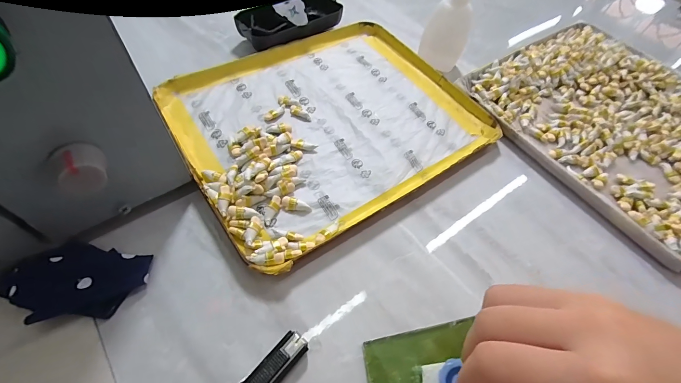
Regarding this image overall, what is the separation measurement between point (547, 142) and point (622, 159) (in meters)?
0.07

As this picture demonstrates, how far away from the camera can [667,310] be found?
22.3 centimetres

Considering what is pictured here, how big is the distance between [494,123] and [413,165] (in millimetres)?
92

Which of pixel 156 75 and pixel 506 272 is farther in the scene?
pixel 156 75

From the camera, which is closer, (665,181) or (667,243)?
(667,243)

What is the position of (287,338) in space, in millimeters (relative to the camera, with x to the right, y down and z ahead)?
(-31, 85, 187)

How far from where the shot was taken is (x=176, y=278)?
0.681 ft

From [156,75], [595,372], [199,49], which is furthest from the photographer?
[199,49]

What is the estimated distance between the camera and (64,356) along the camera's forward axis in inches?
6.98

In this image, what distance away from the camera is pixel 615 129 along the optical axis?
30.2cm

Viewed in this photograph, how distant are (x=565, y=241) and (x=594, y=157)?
0.10 meters

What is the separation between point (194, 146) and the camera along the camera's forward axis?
0.843 feet

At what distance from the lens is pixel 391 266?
0.737 feet

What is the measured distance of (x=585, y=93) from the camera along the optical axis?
333 mm

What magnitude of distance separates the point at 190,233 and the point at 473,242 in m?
0.20

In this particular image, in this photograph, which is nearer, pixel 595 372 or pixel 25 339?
pixel 595 372

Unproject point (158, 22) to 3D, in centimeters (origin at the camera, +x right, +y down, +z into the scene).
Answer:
(-19.6, -18.2, 34.9)

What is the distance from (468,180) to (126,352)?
267mm

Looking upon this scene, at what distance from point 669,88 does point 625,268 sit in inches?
9.45

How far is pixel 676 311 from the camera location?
223 mm

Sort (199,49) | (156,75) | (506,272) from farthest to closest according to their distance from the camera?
(199,49)
(156,75)
(506,272)

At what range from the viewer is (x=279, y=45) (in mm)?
326

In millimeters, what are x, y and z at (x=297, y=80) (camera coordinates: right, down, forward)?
(-41, -107, 311)
